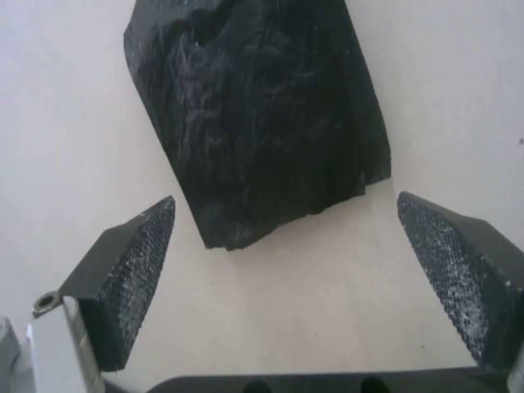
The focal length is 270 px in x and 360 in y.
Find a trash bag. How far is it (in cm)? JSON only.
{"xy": [255, 88], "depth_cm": 35.4}
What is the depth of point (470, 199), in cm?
38.6
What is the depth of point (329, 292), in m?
0.526
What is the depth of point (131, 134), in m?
0.492
